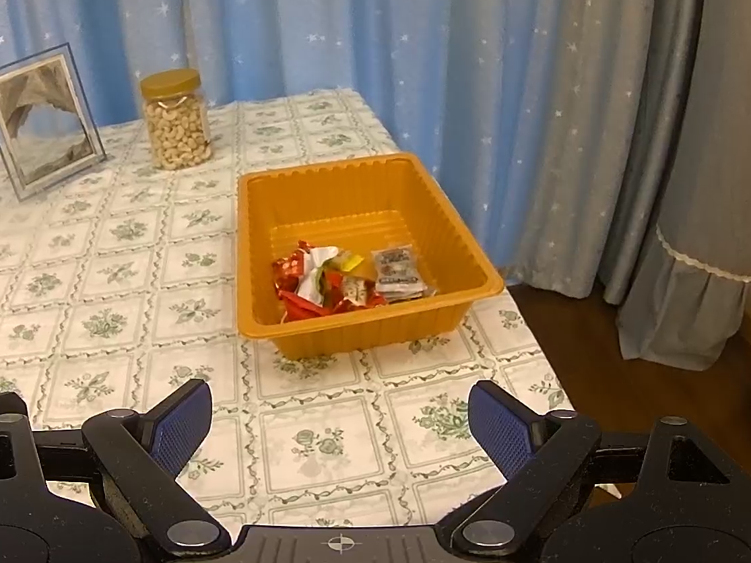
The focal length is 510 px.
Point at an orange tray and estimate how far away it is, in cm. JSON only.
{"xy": [366, 204], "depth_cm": 61.0}
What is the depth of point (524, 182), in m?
1.37
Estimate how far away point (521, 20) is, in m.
1.02
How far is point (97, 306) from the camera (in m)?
0.51
